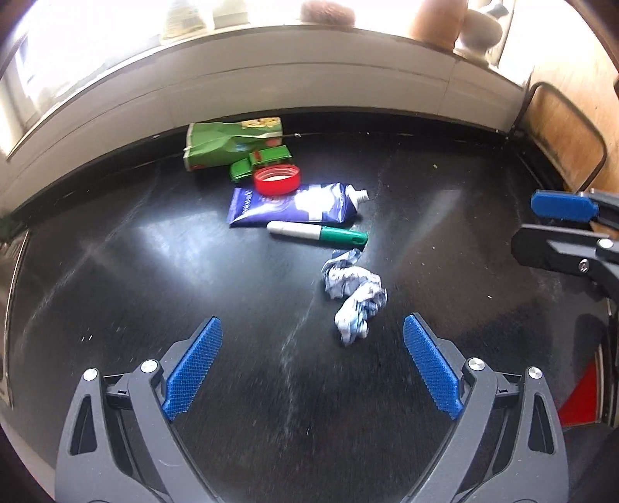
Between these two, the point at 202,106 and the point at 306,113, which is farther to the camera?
the point at 306,113

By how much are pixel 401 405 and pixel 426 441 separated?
1.89 inches

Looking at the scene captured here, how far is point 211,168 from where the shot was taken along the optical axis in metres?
0.291

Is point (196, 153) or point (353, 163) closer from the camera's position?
point (196, 153)

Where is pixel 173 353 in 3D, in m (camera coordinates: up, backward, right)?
(-0.039, -0.075, -0.053)

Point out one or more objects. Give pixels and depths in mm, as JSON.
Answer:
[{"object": "desk", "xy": [155, 271], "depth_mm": 213}, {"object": "paper wad", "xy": [354, 294], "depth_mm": 187}]

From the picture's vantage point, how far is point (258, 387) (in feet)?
0.546

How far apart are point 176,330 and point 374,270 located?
0.639 feet

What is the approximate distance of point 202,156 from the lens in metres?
0.255

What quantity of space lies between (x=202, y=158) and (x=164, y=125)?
10.7 centimetres

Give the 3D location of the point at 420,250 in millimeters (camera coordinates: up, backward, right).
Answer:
(2, -236, 117)

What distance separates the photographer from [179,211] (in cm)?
25.3

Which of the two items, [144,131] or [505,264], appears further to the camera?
[144,131]

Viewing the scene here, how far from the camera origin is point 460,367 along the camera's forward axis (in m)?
0.066

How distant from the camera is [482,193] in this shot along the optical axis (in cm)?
29.1

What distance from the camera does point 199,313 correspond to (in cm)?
19.5

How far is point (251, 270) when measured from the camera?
0.219 meters

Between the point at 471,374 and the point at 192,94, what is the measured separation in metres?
0.377
